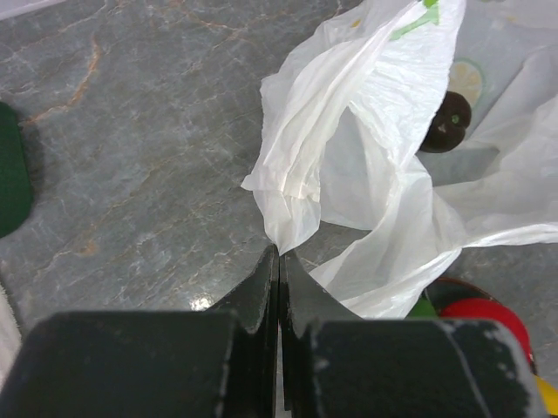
1. Let me know the depth of pixel (395, 162).
19.3 centimeters
2. How much distance separates the camera from pixel (288, 192)?
14.0 centimeters
3. Distance of pixel (233, 115) from the lens?
37.4 centimeters
4. Which of pixel (499, 313) and pixel (139, 14) is at the front, depth-wise?
Pixel (499, 313)
5. What's the distance from my viewpoint to pixel (51, 306)?
33.7 centimeters
6. Estimate how far from the lens pixel (144, 93) is.
36.8 centimeters
7. Pixel (51, 306) from pixel (288, 192), distance?
32.3 centimeters
8. What distance is there between pixel (144, 93) and pixel (499, 313)?
41.2 centimeters
